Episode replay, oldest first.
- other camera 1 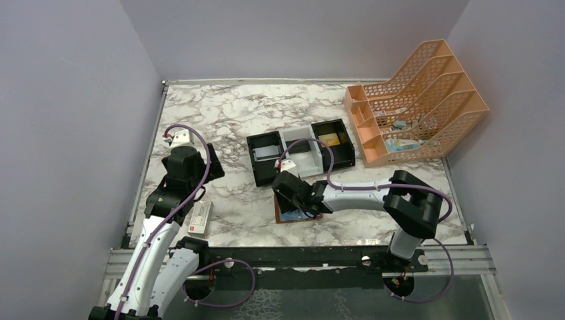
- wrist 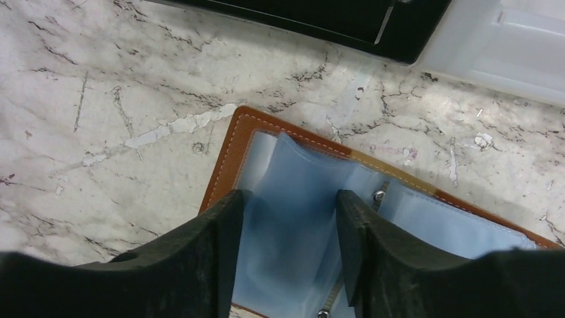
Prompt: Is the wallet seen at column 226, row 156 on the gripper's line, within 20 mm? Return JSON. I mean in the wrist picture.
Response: {"result": false}

